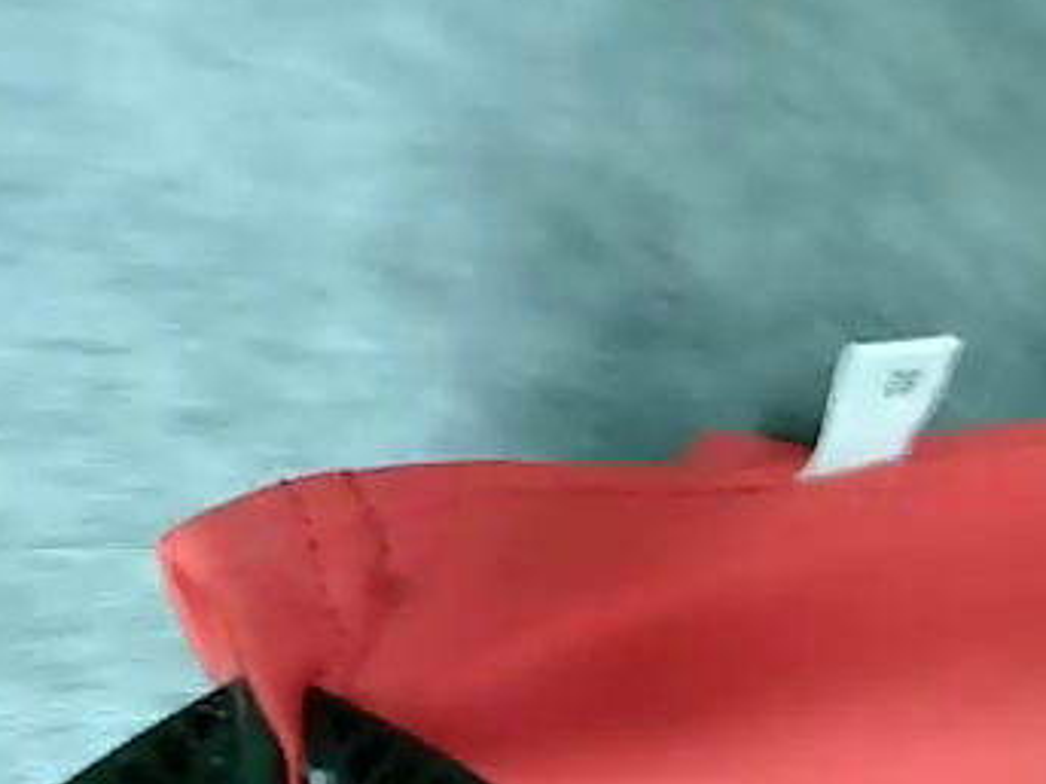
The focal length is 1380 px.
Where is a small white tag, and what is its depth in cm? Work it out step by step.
Pixel: (891, 404)
Edges: (829, 392), (926, 420)
Size in the image = sqrt((926 - 829)^2 + (420 - 392)^2) = 101 px
Real size: about 1.4 cm
Distance from the camera = focal length * real size / size in the image = 1380 * 1.4 / 101 = 19.1 cm
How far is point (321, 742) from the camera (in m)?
0.128
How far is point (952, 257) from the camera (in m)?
0.181
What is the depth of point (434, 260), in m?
0.178
